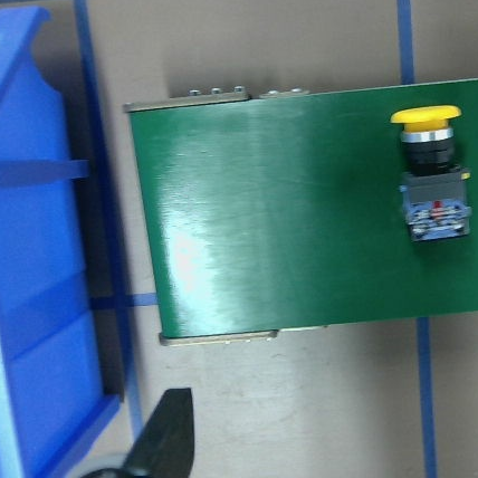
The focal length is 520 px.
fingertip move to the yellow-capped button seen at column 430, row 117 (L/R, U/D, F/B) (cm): right by 6, then up by 10, then forward by 17
